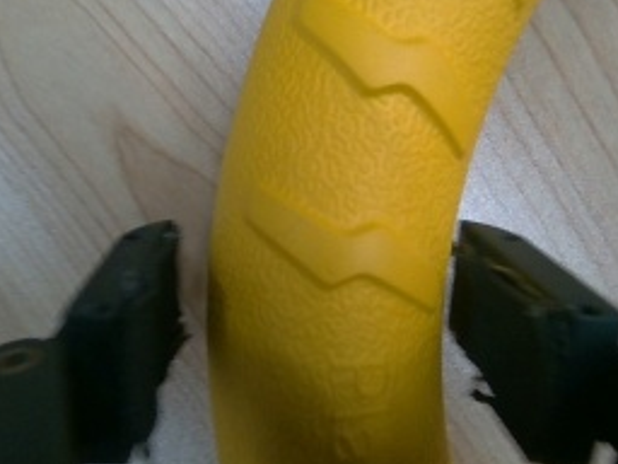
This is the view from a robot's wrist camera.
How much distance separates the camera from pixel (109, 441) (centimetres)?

6.8cm.

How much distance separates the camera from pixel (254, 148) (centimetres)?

6.7cm.

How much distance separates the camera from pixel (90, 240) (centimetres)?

11.1cm.

